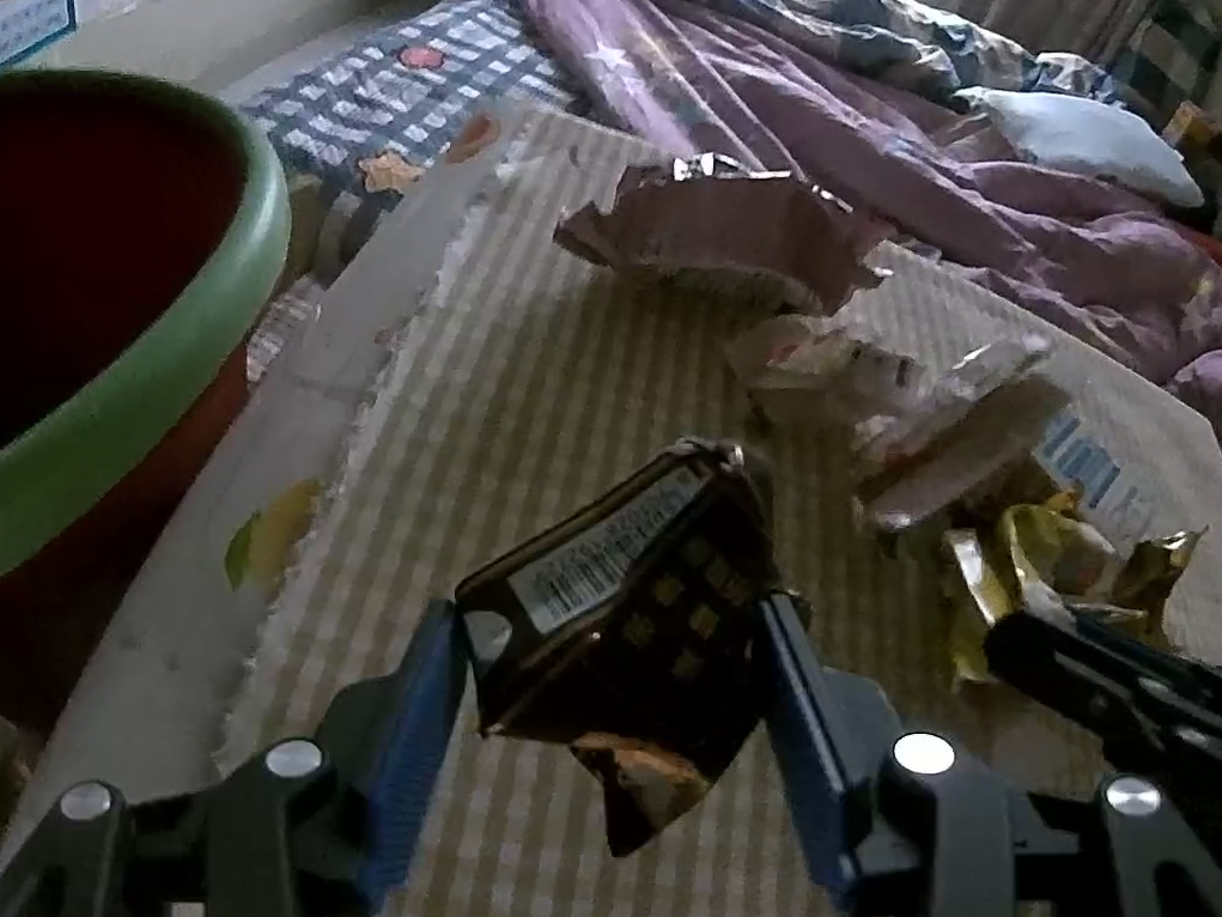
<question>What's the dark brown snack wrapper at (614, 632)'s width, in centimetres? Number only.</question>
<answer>4.7</answer>
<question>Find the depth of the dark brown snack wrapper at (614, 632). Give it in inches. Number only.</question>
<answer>4.0</answer>
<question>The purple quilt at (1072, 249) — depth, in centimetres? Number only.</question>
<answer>102.1</answer>
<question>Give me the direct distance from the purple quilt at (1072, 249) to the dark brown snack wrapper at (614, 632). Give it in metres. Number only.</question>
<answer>1.235</answer>
